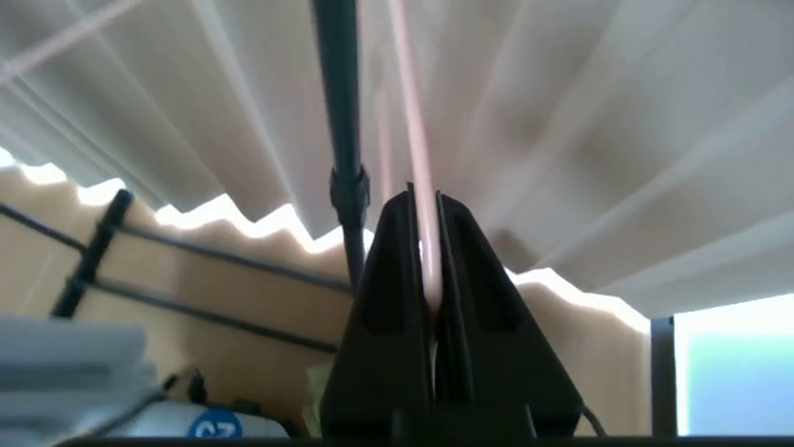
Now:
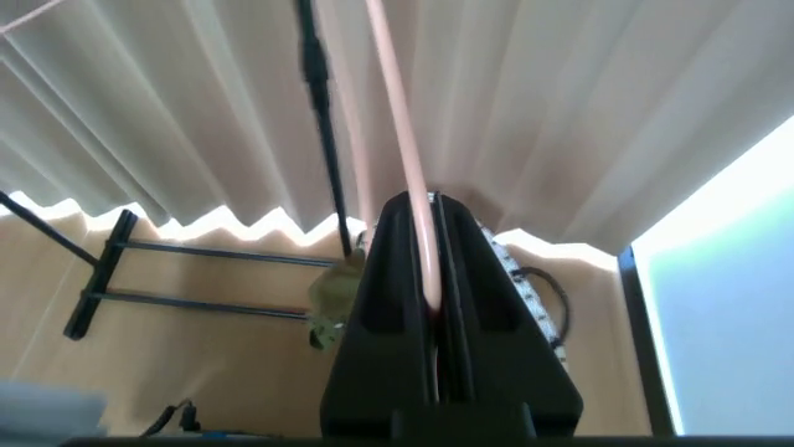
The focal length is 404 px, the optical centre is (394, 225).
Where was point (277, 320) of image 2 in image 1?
[275, 338]
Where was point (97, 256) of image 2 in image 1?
[84, 241]
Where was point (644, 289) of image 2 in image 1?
[674, 362]
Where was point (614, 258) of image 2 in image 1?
[648, 321]
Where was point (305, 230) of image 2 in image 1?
[314, 236]
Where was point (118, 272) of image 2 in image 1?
[108, 259]
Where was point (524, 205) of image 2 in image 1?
[565, 252]
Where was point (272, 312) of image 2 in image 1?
[270, 328]
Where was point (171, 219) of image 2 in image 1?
[168, 204]
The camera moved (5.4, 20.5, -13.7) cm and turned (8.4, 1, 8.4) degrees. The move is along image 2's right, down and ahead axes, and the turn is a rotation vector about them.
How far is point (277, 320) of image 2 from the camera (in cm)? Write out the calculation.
Match in image 1: (275, 338)
Lens distortion: small
Corrected for the turn = (275, 338) rotated by (-8.4, -1, -8.4) degrees = (284, 424)
Parallax in y = 424 - 320 = 104 px
Pixels from centre = 424 - 225 = 199 px
Depth = (focal length × move down - pixels from centre × move ahead) / parallax = (404 × 20.5 - 199 × (-13.7)) / 104 = (8282 - (-2726.3)) / 104 = 11008.3 / 104 = 105.8 cm
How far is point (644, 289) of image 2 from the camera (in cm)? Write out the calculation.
Match in image 1: (674, 362)
Lens distortion: small
Corrected for the turn = (674, 362) rotated by (-8.4, -1, -8.4) degrees = (701, 384)
Parallax in y = 384 - 289 = 95 px
Pixels from centre = 384 - 225 = 159 px
Depth = (focal length × move down - pixels from centre × move ahead) / parallax = (404 × 20.5 - 159 × (-13.7)) / 95 = (8282 - (-2178.3)) / 95 = 10460.3 / 95 = 110.1 cm
